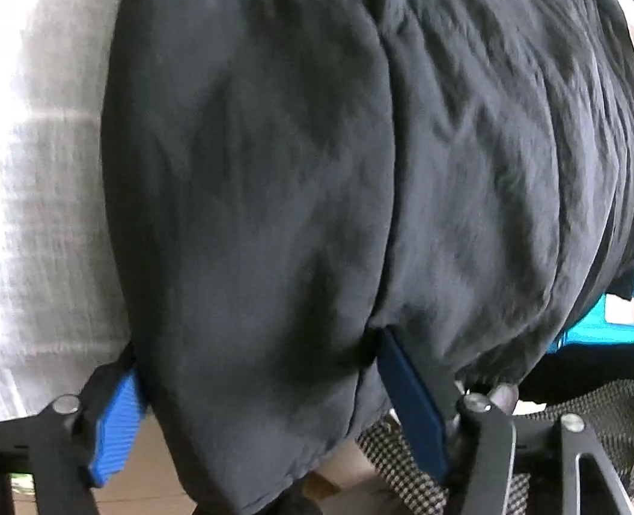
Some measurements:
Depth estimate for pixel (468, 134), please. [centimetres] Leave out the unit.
11.7
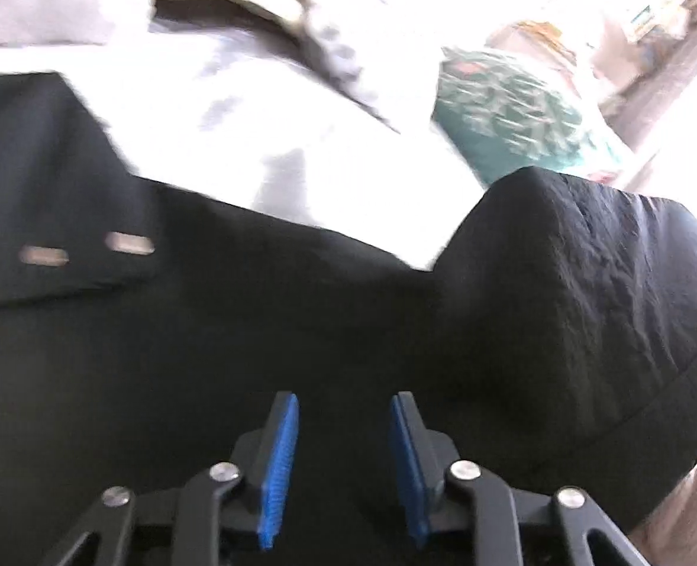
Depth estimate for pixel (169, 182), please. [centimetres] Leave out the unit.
25.0
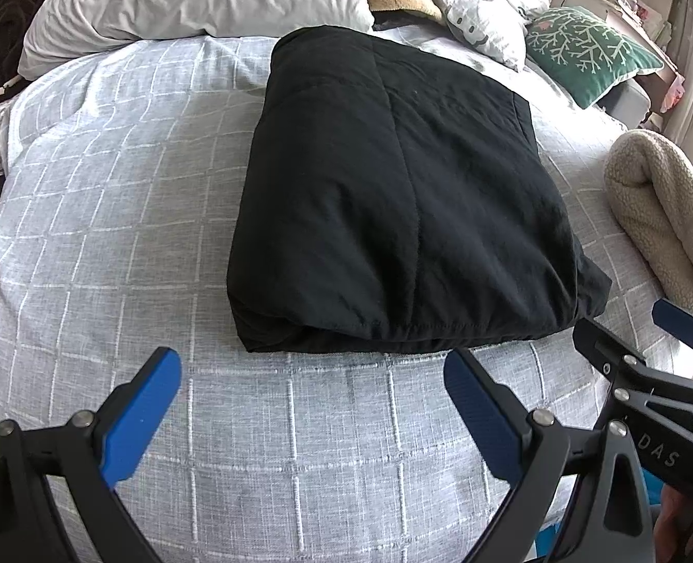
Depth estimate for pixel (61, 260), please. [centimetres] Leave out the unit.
23.1
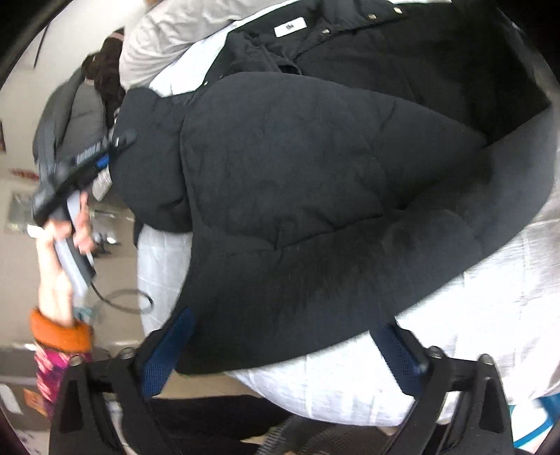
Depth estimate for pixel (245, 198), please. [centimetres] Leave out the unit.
16.6
